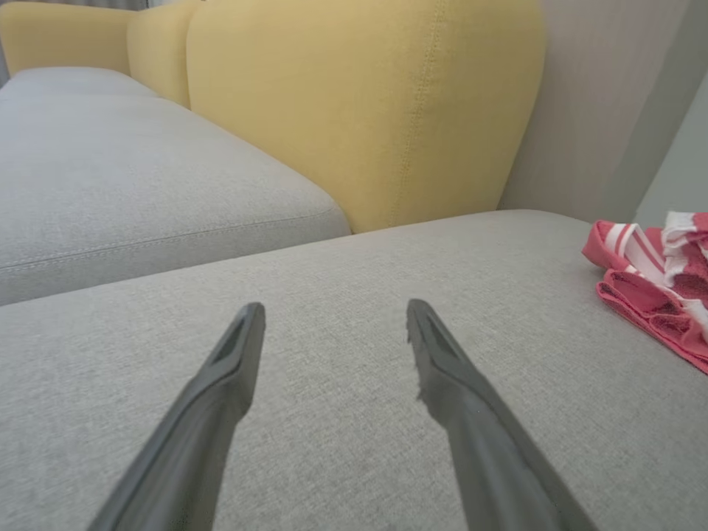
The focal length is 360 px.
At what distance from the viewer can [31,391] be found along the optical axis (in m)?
0.164

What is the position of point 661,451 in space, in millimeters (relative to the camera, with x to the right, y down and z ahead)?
(159, 96, 183)

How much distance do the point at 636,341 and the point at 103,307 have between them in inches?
14.97

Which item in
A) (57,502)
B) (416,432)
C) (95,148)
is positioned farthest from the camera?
(95,148)

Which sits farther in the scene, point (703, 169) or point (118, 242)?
point (703, 169)

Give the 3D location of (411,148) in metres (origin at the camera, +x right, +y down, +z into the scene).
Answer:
(0.085, -0.173, 0.548)

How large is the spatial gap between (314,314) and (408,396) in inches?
3.37

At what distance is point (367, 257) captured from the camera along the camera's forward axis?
34.2 cm

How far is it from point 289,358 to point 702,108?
89.6cm

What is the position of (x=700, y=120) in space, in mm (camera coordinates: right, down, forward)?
(644, -270, 682)

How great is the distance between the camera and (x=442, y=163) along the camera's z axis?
572 mm

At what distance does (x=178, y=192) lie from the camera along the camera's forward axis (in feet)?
1.555

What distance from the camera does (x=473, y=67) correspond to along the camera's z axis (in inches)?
20.49

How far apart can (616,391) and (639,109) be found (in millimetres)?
543

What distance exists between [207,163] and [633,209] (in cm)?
80.4

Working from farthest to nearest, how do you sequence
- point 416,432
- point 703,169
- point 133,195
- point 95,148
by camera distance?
point 703,169 → point 95,148 → point 133,195 → point 416,432

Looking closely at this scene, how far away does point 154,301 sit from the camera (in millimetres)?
245

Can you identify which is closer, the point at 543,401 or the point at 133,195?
the point at 543,401

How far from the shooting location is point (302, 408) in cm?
17.4

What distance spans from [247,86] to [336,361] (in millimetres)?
882

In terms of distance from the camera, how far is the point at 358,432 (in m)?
0.166

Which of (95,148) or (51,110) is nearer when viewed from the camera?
(95,148)

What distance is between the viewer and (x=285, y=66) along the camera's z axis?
735 mm
